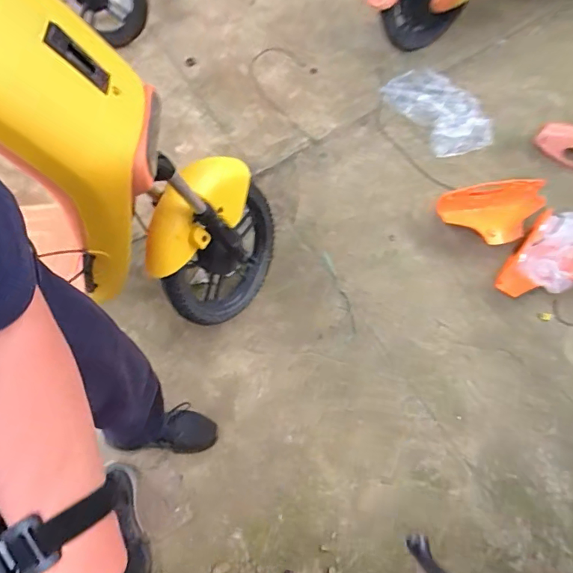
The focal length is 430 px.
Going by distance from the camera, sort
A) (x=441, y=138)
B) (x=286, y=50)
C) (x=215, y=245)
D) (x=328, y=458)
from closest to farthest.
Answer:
(x=215, y=245)
(x=328, y=458)
(x=441, y=138)
(x=286, y=50)

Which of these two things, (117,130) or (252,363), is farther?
(252,363)

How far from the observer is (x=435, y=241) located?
4.207 feet

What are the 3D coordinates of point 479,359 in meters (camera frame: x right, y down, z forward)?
(0.530, 0.200, 1.164)

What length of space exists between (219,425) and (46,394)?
0.909 m

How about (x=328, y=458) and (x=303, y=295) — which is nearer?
(x=328, y=458)

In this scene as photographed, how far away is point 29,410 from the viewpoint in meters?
0.288

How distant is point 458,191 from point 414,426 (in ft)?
2.252

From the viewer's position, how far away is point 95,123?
64.2 cm

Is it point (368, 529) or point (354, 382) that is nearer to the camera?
point (368, 529)

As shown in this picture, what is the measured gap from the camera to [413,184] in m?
1.394

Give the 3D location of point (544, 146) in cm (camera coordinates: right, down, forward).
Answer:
(82.0, -44.5, 134.8)

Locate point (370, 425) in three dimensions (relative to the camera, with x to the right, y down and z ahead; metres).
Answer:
(0.221, 0.365, 1.117)

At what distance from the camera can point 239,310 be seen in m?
1.204

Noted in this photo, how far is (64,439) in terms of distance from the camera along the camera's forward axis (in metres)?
0.296

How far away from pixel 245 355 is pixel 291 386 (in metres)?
0.157

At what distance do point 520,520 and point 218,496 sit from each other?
732 mm

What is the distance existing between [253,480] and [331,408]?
0.272 metres

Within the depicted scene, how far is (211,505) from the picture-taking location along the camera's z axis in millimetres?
1069

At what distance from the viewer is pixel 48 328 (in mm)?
299

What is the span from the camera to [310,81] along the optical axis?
5.205 feet

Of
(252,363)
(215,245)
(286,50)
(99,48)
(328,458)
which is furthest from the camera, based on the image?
(286,50)

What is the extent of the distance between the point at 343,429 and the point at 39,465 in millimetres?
924
